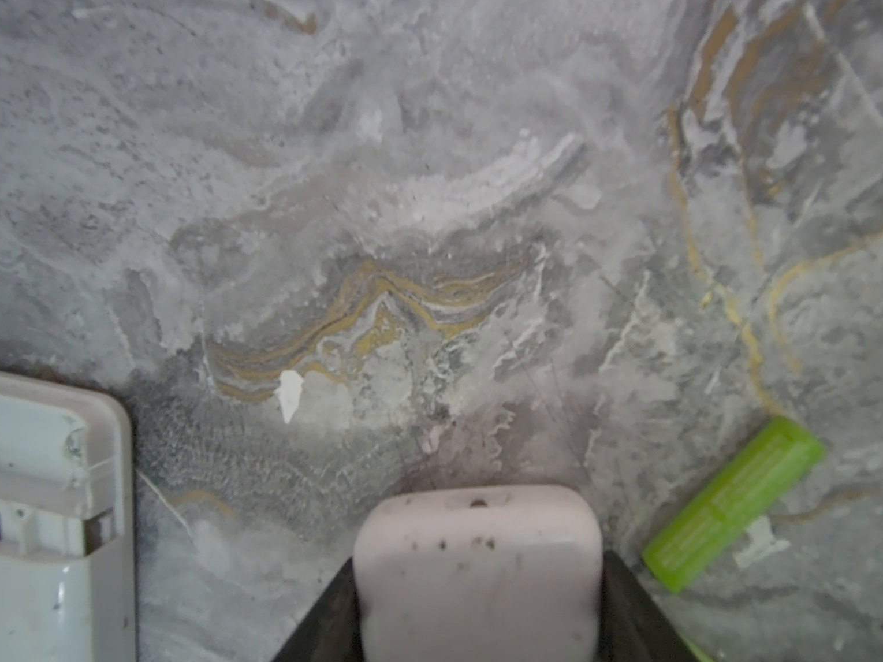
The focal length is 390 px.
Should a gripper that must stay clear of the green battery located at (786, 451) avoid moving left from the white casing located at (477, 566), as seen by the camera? No
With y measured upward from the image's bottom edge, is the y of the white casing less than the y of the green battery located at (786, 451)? Yes
